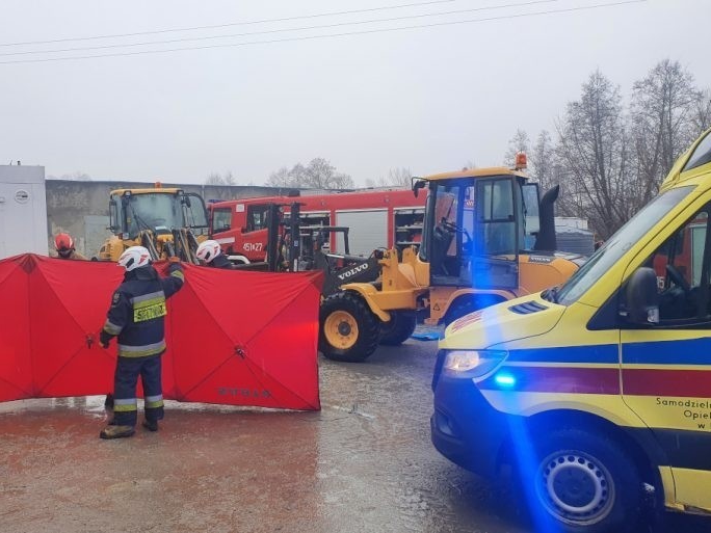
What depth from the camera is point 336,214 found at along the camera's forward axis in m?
17.5

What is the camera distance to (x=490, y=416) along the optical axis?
389cm

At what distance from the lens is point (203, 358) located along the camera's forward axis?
6440 millimetres

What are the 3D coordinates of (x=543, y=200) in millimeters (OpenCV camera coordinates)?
(2632, -933, 8167)

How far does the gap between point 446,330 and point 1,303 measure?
15.9ft

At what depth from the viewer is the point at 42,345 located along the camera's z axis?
641 cm

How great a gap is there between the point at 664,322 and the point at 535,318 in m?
0.76

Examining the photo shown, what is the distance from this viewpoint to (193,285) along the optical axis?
6489mm

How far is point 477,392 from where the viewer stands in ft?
12.9

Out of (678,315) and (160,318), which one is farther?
(160,318)

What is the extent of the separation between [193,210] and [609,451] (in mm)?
12657

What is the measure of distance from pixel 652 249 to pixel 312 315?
383cm

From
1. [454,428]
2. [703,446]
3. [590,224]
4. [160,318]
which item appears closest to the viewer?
[703,446]

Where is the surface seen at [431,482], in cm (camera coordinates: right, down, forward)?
(62, 175, 471)

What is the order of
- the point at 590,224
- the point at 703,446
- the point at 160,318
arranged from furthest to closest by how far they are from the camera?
the point at 590,224
the point at 160,318
the point at 703,446

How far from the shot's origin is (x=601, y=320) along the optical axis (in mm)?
3627

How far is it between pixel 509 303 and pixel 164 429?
12.2 feet

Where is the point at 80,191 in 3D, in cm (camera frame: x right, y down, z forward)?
(-1674, -455, 3507)

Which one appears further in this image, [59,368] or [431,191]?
[431,191]

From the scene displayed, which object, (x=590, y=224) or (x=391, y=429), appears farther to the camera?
(x=590, y=224)

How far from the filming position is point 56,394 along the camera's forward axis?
6.43m

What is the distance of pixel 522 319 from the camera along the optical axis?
3978 mm

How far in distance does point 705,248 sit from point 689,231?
0.46 feet
